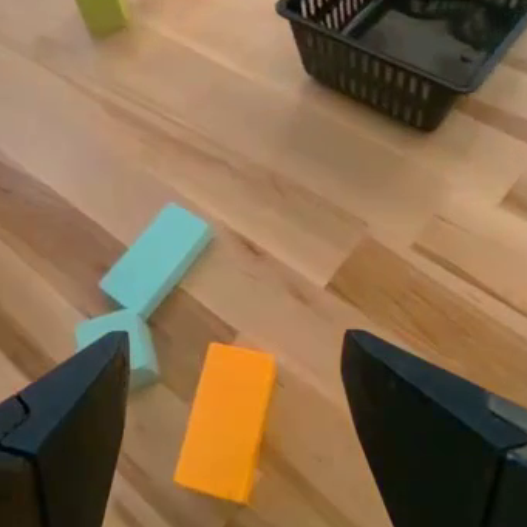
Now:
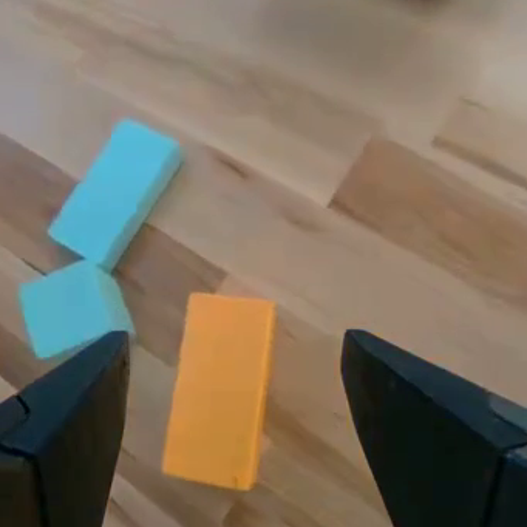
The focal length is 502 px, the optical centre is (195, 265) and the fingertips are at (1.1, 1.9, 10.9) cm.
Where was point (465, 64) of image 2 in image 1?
[438, 188]
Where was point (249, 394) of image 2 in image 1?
[249, 424]
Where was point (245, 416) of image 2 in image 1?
[244, 441]
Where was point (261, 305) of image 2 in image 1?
[264, 356]
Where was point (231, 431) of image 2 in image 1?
[231, 454]
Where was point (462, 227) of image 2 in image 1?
[430, 316]
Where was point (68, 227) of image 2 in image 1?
[115, 282]
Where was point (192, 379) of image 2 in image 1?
[203, 412]
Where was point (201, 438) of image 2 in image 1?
[207, 457]
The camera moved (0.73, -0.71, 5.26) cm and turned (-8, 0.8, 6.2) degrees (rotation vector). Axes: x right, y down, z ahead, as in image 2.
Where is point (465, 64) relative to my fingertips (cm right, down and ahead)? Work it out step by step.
In image 1: (438, 188)
Lens distortion: small
Corrected for the turn = (438, 188) rotated by (8, -0.8, -6.2) degrees = (424, 88)
Disparity in x = 424 - 465 = -41 px
Pixels from centre = 424 - 195 = 229 px
Depth = (focal length × move right - pixels from centre × move ahead) / disparity = (502 × 0.73 - 229 × 5.26) / (-41) = (366.46 - 1204.54) / (-41) = -838.08 / (-41) = 20.4 cm
Right of the camera ≈ 11.2 cm
Down from the camera ≈ -8.2 cm
Offset = (right, down, depth) - fingertips = (11.2, -8.2, 20.4) - (1.1, 1.9, 10.9) = (10.1, -10.1, 9.5) cm
Between the fingers? no
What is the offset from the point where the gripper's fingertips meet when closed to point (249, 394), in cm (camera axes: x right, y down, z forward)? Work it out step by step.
In image 1: (249, 424)
Lens distortion: small
Corrected for the turn = (249, 424) rotated by (8, -0.8, -6.2) degrees = (253, 344)
Disparity in y = 344 - 394 = -50 px
Pixels from centre = 344 - 265 = 79 px
Depth = (focal length × move down - pixels from centre × move ahead) / disparity = (502 × (-0.71) - 79 × 5.26) / (-50) = (-356.42 - 415.54) / (-50) = -771.96 / (-50) = 15.4 cm
Right of the camera = (x - centre x) × depth / focal length = (249 - 195) × 15.4 / 502 = 1.7 cm
Down from the camera = (y - centre y) × depth / focal length = (394 - 265) × 15.4 / 502 = 4.0 cm
Offset = (right, down, depth) - fingertips = (1.7, 4.0, 15.4) - (1.1, 1.9, 10.9) = (0.6, 2.1, 4.5) cm
Between the fingers? no
